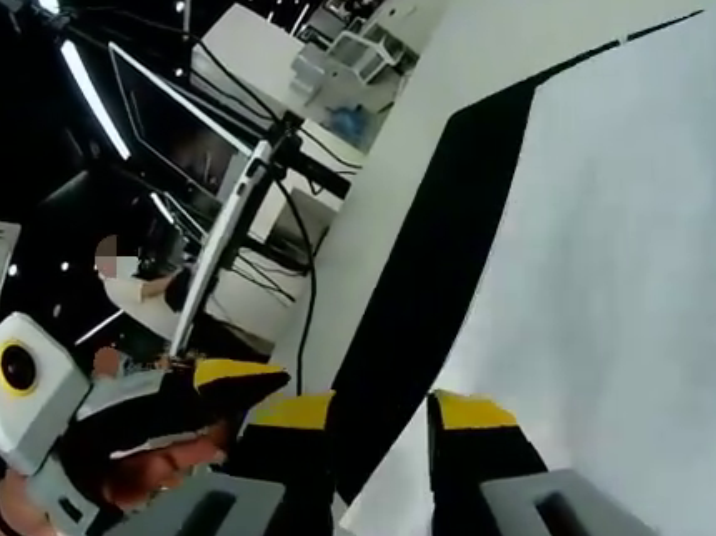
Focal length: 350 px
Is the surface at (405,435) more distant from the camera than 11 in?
No.
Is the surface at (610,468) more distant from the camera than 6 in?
No.
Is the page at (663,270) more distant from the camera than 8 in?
No.
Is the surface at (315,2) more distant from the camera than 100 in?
Yes.
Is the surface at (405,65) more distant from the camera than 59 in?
Yes.
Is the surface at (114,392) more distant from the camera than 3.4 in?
Yes.
